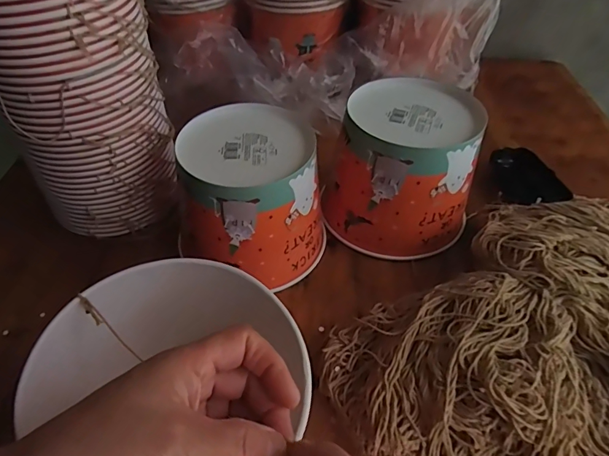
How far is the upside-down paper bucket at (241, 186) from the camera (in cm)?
43.3
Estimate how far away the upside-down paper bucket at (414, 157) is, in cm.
45.3
